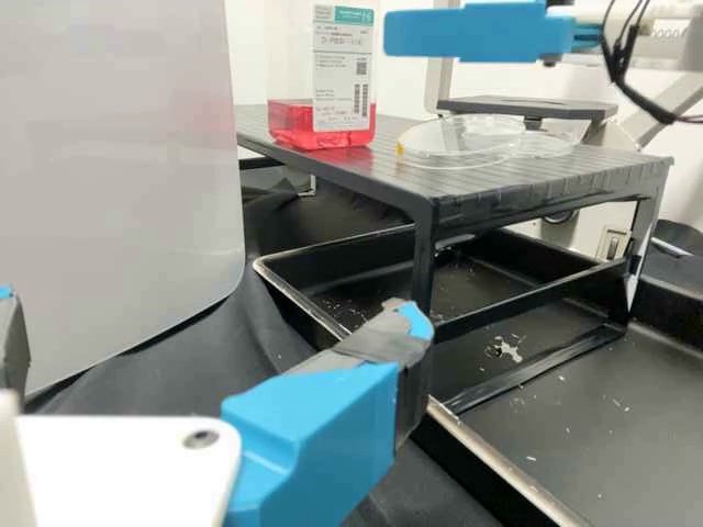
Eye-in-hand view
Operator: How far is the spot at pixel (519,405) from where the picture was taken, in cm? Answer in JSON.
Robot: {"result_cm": 34.3}
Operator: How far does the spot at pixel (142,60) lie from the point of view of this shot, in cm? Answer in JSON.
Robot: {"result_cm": 34.0}
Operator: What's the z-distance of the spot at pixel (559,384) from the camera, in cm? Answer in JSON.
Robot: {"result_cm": 36.6}
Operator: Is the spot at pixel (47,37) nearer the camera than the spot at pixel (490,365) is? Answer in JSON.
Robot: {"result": true}
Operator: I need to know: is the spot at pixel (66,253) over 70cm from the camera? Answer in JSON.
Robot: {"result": false}
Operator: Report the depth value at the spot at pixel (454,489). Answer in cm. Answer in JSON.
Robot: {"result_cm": 27.1}
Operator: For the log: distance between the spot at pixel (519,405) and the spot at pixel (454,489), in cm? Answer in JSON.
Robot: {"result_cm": 9.8}
